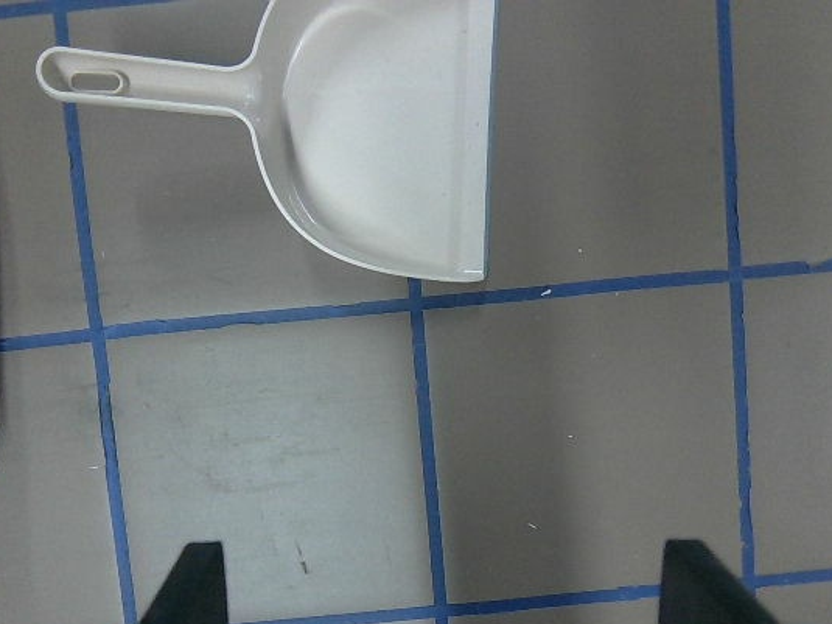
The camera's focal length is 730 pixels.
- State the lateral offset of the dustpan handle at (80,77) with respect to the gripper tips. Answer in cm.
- For the dustpan handle: 21.3cm to the left.
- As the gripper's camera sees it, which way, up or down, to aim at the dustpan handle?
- It's up.
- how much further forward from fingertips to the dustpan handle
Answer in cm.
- The dustpan handle is 32.6cm ahead.
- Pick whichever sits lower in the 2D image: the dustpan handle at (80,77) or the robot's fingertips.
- The robot's fingertips are lower in the 2D image.
